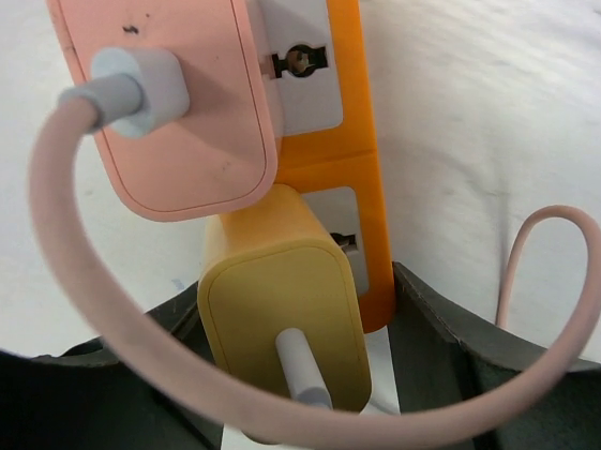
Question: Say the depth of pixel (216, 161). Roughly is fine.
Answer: about 8 centimetres

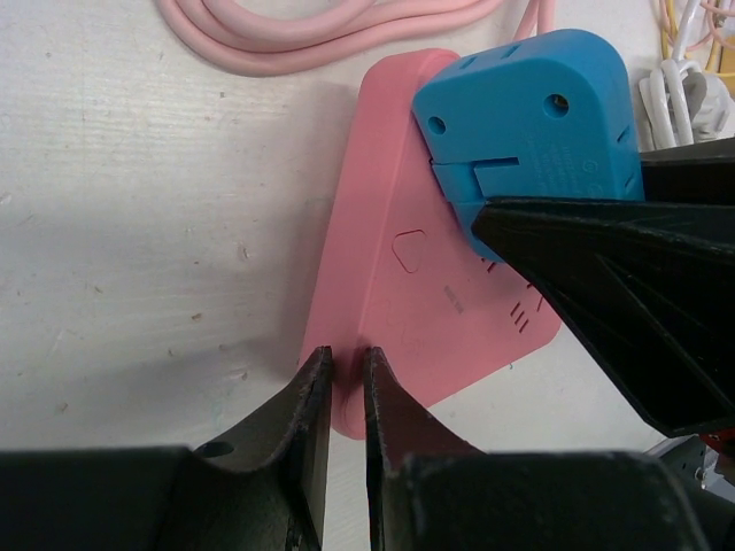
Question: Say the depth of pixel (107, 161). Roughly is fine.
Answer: about 14 centimetres

